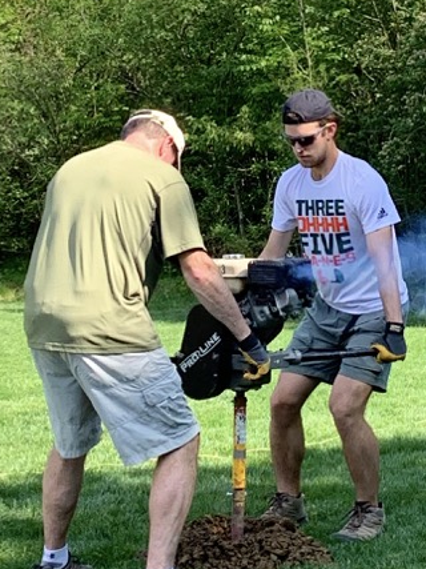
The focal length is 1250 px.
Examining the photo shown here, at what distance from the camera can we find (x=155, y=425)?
189 inches

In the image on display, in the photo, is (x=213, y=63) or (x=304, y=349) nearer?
(x=304, y=349)

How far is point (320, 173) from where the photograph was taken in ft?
18.7

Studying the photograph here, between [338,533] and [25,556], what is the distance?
1401mm

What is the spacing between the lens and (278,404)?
230 inches

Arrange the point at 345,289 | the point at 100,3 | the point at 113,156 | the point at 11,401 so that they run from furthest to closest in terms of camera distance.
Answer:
the point at 100,3, the point at 11,401, the point at 345,289, the point at 113,156

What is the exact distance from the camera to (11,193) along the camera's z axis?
25.2 m

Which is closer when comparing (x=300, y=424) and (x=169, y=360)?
(x=169, y=360)

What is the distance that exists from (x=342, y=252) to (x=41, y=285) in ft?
5.08

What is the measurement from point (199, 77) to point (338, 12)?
152 inches

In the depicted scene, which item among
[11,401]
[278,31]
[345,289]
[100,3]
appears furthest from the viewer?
[100,3]

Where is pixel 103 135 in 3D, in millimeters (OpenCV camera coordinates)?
(-2111, -2867, 23981)

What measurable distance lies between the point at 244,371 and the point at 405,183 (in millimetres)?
13522

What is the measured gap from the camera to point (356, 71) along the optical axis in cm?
1945

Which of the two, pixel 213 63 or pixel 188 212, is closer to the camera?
pixel 188 212

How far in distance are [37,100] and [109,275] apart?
20050 millimetres

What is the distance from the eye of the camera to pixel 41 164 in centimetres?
2455

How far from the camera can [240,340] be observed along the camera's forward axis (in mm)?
4916

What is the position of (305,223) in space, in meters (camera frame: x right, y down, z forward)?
(0.43, -0.28, 5.75)

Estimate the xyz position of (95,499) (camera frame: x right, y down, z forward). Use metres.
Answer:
(-0.62, 1.12, 6.68)

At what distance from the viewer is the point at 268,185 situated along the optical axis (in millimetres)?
21651

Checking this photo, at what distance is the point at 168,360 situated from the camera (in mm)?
4869

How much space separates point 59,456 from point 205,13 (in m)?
17.9
